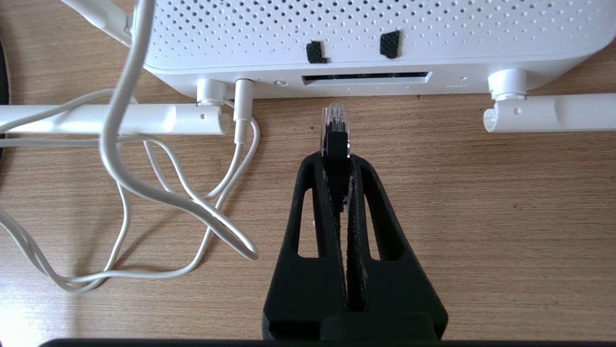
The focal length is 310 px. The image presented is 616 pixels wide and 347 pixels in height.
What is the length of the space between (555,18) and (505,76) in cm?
2.6

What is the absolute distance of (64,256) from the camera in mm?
175

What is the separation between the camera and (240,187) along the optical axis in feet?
0.53

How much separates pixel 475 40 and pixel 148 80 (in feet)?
0.55

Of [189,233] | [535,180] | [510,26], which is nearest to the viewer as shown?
[510,26]

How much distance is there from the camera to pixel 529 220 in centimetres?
14.0

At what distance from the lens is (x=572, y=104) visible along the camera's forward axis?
12.0 centimetres

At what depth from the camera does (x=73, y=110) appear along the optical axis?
15.6 cm

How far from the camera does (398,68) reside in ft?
0.41

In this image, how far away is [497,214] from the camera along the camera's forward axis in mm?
143

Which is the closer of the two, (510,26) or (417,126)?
(510,26)

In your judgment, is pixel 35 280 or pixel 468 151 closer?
pixel 468 151

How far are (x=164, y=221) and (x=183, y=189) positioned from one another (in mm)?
20

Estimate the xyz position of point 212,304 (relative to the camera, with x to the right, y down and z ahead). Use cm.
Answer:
(-4.9, 6.4, 15.8)

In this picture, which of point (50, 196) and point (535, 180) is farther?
point (50, 196)

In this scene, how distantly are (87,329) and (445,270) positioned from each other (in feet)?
0.62

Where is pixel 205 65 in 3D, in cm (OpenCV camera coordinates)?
(-4.6, -5.1, 13.9)

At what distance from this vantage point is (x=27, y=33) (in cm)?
19.5

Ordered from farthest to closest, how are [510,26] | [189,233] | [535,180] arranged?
[189,233] → [535,180] → [510,26]

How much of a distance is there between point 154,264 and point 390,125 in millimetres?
143

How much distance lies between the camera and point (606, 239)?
135 millimetres

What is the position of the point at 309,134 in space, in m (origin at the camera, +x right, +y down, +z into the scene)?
(0.000, -0.022, 0.160)

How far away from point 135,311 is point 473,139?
0.19 m
